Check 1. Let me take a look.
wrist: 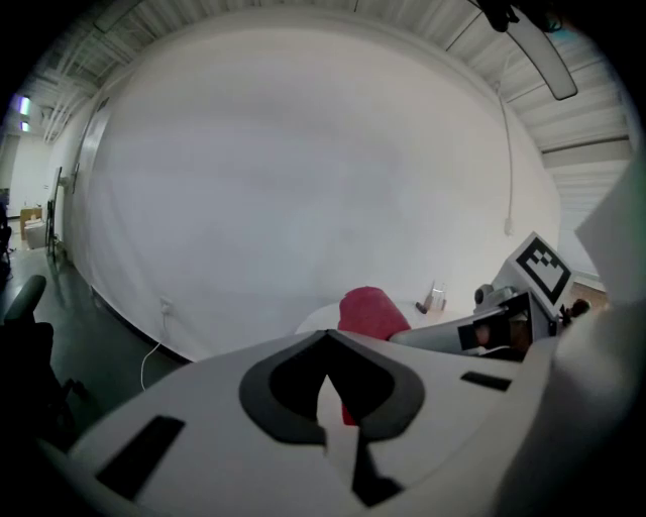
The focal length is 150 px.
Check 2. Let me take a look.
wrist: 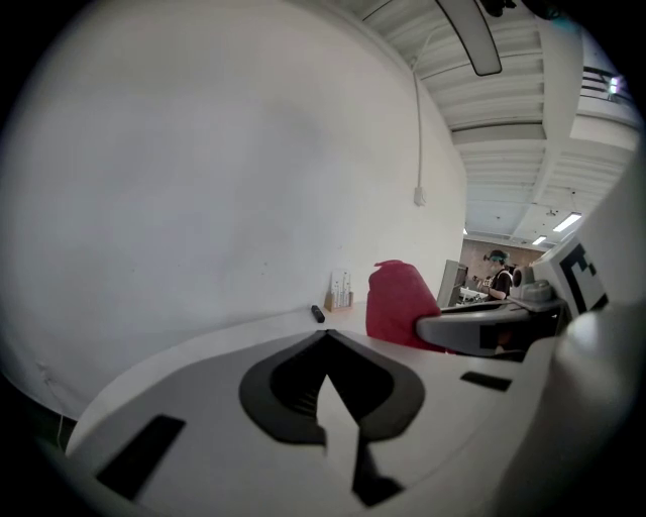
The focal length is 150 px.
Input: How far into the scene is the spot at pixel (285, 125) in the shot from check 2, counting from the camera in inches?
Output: approx. 12.5 inches
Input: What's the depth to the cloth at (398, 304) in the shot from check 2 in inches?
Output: approx. 5.8 inches
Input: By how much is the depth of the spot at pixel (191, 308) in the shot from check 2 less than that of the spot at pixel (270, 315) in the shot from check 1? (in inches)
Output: 10.1 inches
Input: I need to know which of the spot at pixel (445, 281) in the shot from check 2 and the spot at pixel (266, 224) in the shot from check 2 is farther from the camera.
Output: the spot at pixel (445, 281) in the shot from check 2
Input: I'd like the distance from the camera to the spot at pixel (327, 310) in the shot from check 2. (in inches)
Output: approx. 19.8 inches
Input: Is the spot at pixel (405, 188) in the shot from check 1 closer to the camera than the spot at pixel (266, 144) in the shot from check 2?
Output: no
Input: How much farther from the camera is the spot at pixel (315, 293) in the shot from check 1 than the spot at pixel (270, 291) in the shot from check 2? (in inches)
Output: 5.8 inches
